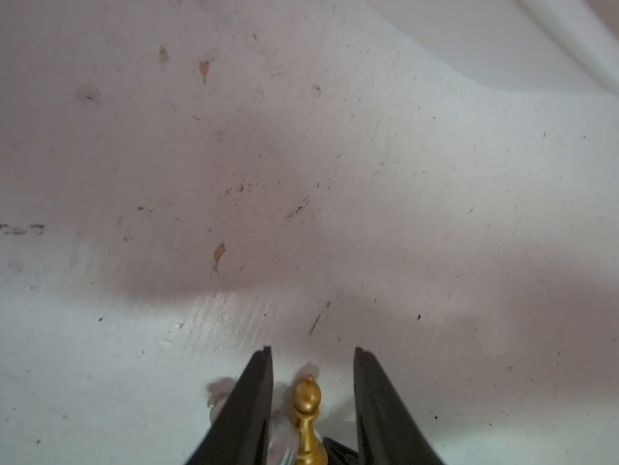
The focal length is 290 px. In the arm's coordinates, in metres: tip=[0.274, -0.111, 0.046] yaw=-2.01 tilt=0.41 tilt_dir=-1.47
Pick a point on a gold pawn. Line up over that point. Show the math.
Gold pawn: at (307, 391)
Where the gripper would land: (281, 305)
Gap right in the picture ~ 0.010 m
Gap up in the picture ~ -0.045 m
Picture right, in the arm's axes = (cos(yaw), sin(yaw)) = (cos(-2.01), sin(-2.01)) = (-0.425, -0.905)
Picture up, in the arm's axes = (-sin(yaw), cos(yaw)) = (0.905, -0.425)
Move = gap right * picture right + gap up * picture up = 0.010 * (-0.425, -0.905) + (-0.045) * (0.905, -0.425) = (-0.045, 0.010) m
New position = tip + move = (0.274, -0.111) + (-0.045, 0.010) = (0.229, -0.101) m
Length of the move = sqrt((-0.045)**2 + 0.010**2) = 0.046 m
Already lined up (within 0.02 m)? 0.046 >= 0.02, so no
